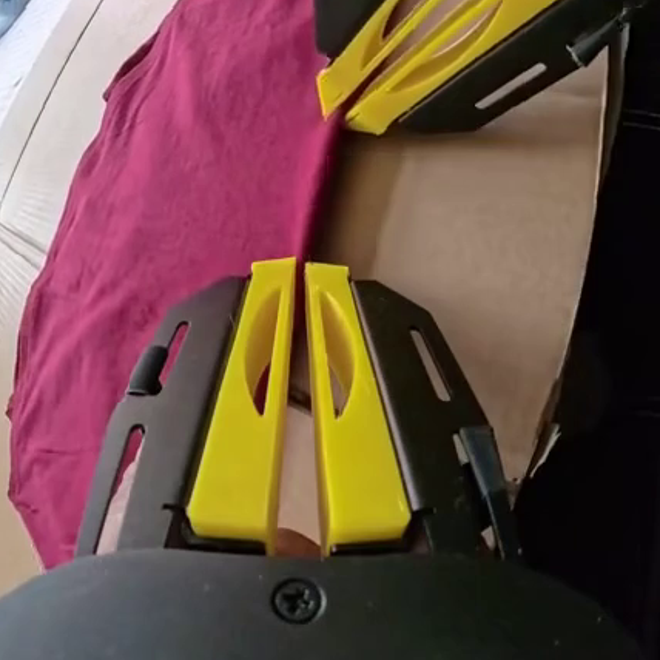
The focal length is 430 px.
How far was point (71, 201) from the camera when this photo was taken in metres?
0.473

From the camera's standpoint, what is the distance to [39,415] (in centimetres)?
41.1

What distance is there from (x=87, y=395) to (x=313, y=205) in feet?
0.896

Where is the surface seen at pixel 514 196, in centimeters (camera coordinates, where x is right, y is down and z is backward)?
(10.5, -7.1, -22.5)

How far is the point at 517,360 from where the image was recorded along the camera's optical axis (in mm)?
214

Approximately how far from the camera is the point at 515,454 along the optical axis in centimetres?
20.6

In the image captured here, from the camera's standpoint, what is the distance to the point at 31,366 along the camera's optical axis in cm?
44.7

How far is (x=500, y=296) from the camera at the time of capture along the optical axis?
8.77 inches

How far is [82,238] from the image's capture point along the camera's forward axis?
1.415 ft

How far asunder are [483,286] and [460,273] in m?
0.015

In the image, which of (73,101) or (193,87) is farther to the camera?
(73,101)

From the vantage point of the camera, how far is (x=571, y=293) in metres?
0.204

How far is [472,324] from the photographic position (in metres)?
0.229

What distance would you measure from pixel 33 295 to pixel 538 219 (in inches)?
21.52

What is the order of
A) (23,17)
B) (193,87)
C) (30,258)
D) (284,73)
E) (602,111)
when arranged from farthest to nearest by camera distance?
1. (23,17)
2. (30,258)
3. (193,87)
4. (284,73)
5. (602,111)

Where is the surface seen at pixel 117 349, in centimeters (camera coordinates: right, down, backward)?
(-18.5, 2.1, -35.4)

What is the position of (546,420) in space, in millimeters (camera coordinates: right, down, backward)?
(108, 47, -203)

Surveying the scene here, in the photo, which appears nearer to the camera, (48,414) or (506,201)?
(506,201)

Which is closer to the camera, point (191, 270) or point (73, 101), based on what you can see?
point (191, 270)

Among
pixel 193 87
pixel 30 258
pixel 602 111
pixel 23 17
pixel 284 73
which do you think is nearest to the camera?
pixel 602 111

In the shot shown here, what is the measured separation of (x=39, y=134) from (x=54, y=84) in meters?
0.167

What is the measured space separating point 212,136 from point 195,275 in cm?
12.7

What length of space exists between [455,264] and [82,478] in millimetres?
360
